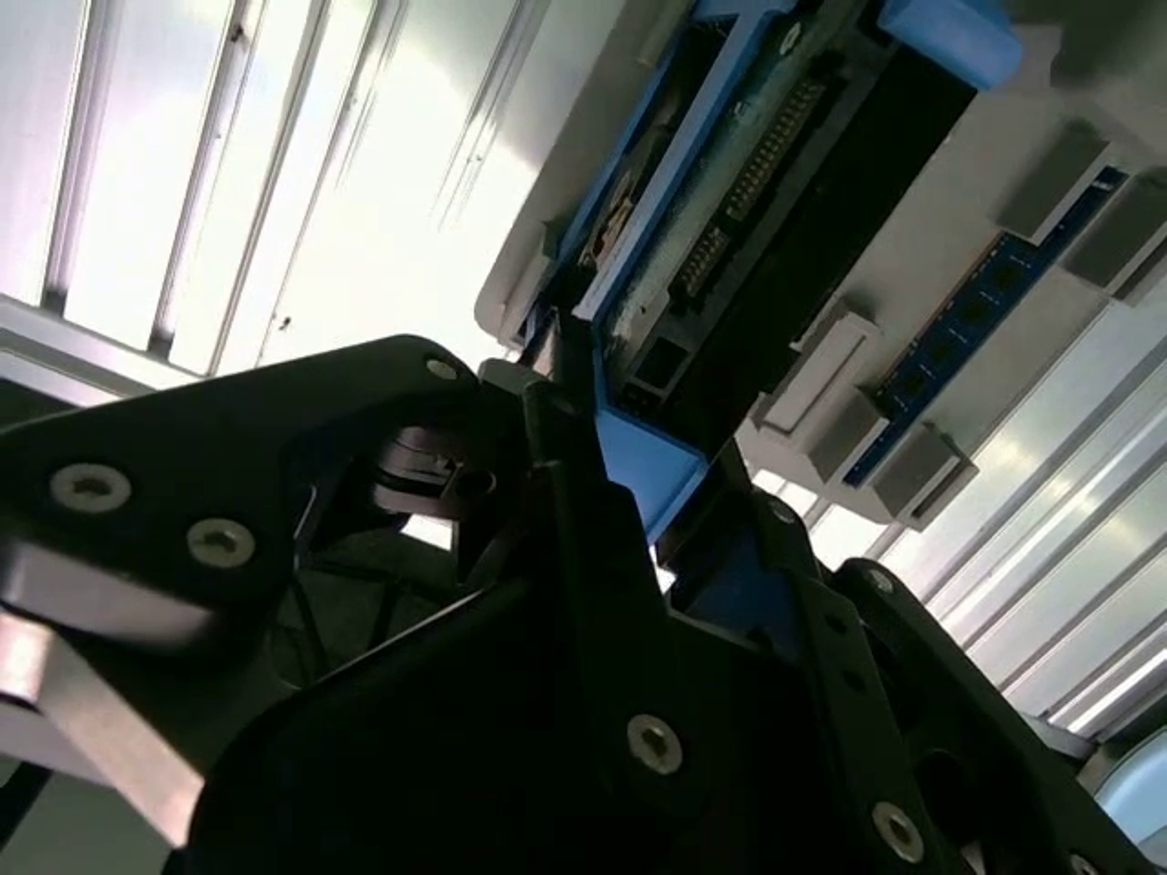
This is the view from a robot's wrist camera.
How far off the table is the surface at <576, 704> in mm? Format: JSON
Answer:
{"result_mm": 222}
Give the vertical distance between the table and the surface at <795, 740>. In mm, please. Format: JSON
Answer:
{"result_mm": 214}
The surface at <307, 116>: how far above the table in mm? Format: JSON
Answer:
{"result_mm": 0}
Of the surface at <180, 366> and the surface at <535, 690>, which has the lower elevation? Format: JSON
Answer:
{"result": "surface at <180, 366>"}
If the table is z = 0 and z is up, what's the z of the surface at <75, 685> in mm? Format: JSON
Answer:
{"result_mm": 224}
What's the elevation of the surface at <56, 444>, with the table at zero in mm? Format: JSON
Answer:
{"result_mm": 209}
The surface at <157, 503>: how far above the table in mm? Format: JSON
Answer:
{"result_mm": 212}
